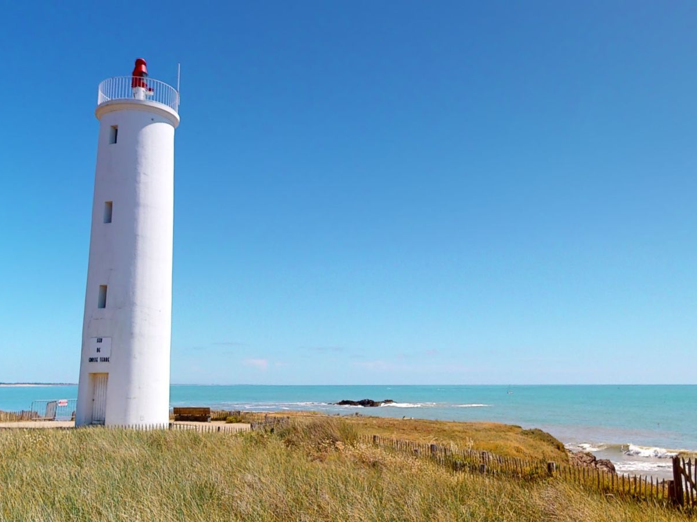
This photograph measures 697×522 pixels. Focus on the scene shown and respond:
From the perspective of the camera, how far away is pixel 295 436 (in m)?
14.4

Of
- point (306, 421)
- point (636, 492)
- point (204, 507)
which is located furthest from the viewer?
point (306, 421)

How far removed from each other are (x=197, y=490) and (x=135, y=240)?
38.3 ft

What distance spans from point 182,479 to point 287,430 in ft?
23.6

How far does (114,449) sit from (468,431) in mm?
21517

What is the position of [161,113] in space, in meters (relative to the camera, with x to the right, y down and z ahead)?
(-6.40, -5.05, 19.01)

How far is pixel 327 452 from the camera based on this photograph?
12488mm

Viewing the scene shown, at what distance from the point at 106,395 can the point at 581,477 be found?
44.5 ft

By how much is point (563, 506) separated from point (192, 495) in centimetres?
496

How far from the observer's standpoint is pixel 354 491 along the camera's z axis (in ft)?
24.9

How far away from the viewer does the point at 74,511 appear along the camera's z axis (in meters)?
6.63

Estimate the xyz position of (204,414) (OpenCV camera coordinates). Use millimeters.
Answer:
(-6750, 7211, 26114)

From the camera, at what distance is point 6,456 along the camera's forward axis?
1037cm

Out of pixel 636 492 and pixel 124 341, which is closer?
pixel 636 492

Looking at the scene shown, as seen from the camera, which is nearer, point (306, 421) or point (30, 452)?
point (30, 452)

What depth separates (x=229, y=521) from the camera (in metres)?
6.28

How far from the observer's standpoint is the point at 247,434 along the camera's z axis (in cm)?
1493

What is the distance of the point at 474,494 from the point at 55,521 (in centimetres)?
547

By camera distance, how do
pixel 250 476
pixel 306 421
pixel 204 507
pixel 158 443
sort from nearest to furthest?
pixel 204 507, pixel 250 476, pixel 158 443, pixel 306 421

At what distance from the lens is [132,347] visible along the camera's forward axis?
17.2 meters

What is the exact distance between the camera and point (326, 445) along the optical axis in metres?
13.2

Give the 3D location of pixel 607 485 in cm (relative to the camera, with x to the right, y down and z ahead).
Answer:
(479, 416, 1035)

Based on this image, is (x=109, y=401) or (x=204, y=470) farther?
(x=109, y=401)
